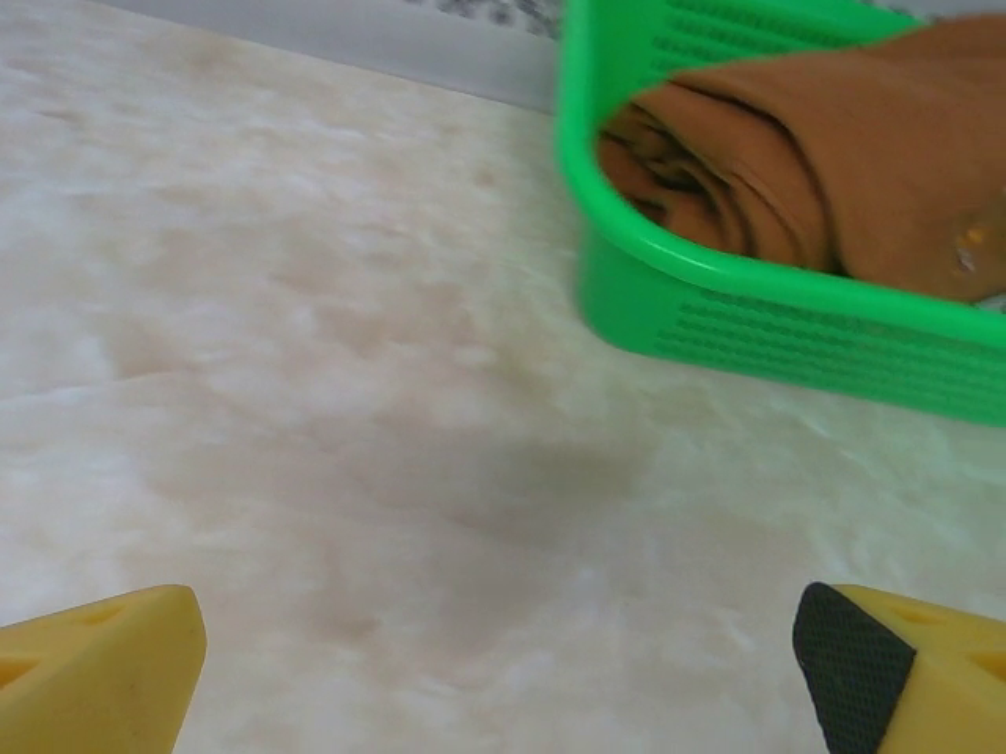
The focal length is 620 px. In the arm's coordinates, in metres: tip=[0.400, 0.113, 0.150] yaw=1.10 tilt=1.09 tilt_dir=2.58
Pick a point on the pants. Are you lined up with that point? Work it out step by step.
Pants: at (818, 150)
Where the gripper would land if lowered straight down: (430, 732)
Error right in the image ≈ 0.125 m
Error up in the image ≈ 0.182 m
Image right, in the arm's axes = (cos(yaw), sin(yaw)) = (cos(1.10), sin(1.10)) = (0.454, 0.891)
Image up, in the arm's axes = (-sin(yaw), cos(yaw)) = (-0.891, 0.454)
Move = error right × image right + error up × image up = 0.125 × (0.454, 0.891) + 0.182 × (-0.891, 0.454) = (-0.105, 0.194) m
New position = tip + move = (0.400, 0.113) + (-0.105, 0.194) = (0.295, 0.307) m
Distance to move = √((-0.105)² + 0.194²) = 0.221 m
Lined up (within 0.02 m)? 0.221 ≥ 0.02, so no
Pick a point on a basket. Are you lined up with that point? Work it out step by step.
Basket: at (755, 322)
Where the gripper would land if lowered straight down: (430, 732)
Error right in the image ≈ 0.122 m
Error up in the image ≈ 0.148 m
Image right, in the arm's axes = (cos(yaw), sin(yaw)) = (cos(1.10), sin(1.10)) = (0.454, 0.891)
Image up, in the arm's axes = (-sin(yaw), cos(yaw)) = (-0.891, 0.454)
Move = error right × image right + error up × image up = 0.122 × (0.454, 0.891) + 0.148 × (-0.891, 0.454) = (-0.076, 0.176) m
New position = tip + move = (0.400, 0.113) + (-0.076, 0.176) = (0.324, 0.289) m
Distance to move = √((-0.076)² + 0.176²) = 0.192 m
Lined up (within 0.02 m)? 0.192 ≥ 0.02, so no
